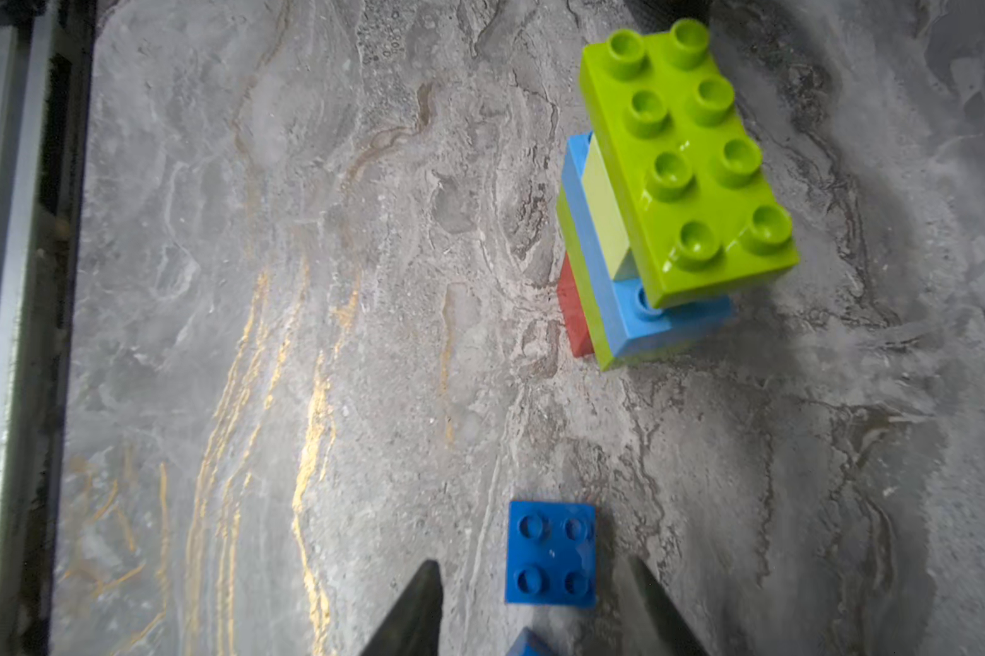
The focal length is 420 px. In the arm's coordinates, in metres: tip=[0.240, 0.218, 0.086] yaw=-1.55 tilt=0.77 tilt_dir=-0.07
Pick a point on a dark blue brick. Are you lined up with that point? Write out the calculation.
Dark blue brick: pixel (552, 529)
Where the gripper would land, going straight down: (523, 550)
Error right in the picture ≈ 0.011 m
Error up in the picture ≈ 0.007 m
Picture right, in the arm's axes = (cos(yaw), sin(yaw)) = (cos(-1.55), sin(-1.55)) = (0.021, -1.000)
Picture up, in the arm's axes = (-sin(yaw), cos(yaw)) = (1.000, 0.021)
Move = error right × picture right + error up × picture up = 0.011 × (0.021, -1.000) + 0.007 × (1.000, 0.021) = (0.007, -0.011) m
New position = tip + move = (0.240, 0.218) + (0.007, -0.011) = (0.247, 0.207) m
Length of the move = √(0.007² + (-0.011)²) = 0.013 m
Lined up (within 0.02 m)? 0.013 < 0.02, so yes
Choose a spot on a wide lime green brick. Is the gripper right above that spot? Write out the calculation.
Wide lime green brick: pixel (708, 224)
Where the gripper would land, going straight down: (523, 550)
Error right in the picture ≈ 0.032 m
Error up in the picture ≈ 0.069 m
Picture right, in the arm's axes = (cos(yaw), sin(yaw)) = (cos(-1.55), sin(-1.55)) = (0.021, -1.000)
Picture up, in the arm's axes = (-sin(yaw), cos(yaw)) = (1.000, 0.021)
Move = error right × picture right + error up × picture up = 0.032 × (0.021, -1.000) + 0.069 × (1.000, 0.021) = (0.070, -0.031) m
New position = tip + move = (0.240, 0.218) + (0.070, -0.031) = (0.310, 0.187) m
Length of the move = √(0.070² + (-0.031)²) = 0.077 m
Lined up (within 0.02 m)? 0.077 ≥ 0.02, so no
